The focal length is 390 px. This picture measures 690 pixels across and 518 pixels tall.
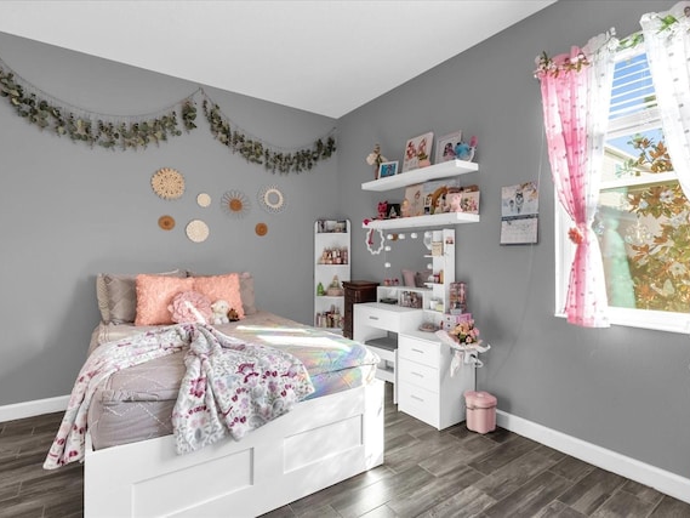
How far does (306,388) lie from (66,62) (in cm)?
325

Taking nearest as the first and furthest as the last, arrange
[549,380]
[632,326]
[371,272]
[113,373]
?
[113,373], [632,326], [549,380], [371,272]

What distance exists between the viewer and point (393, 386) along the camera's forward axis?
344 centimetres

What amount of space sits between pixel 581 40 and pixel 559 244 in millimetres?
1248

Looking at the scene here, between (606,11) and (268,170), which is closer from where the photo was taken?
(606,11)

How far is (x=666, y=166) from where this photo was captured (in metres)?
2.04

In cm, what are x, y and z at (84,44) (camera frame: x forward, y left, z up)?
(306, 204, 168)

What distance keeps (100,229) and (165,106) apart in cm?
125

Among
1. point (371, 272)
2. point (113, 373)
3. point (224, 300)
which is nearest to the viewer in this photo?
point (113, 373)

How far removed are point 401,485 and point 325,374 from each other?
716 mm

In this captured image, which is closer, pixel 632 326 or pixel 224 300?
pixel 632 326

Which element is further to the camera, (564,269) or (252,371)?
(564,269)

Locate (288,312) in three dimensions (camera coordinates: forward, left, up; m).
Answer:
(4.20, 0.62, -0.58)

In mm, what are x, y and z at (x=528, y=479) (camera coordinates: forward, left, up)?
(2088, -1000, -1204)

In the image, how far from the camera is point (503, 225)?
273cm

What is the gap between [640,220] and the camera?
7.01 ft

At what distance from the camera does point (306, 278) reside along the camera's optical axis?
4336 millimetres

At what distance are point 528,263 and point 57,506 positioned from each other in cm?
296

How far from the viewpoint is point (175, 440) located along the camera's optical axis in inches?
64.0

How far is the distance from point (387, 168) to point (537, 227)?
5.20ft

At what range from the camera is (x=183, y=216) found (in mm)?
3615

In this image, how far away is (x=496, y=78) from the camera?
283cm

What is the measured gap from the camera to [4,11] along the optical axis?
2.68 m
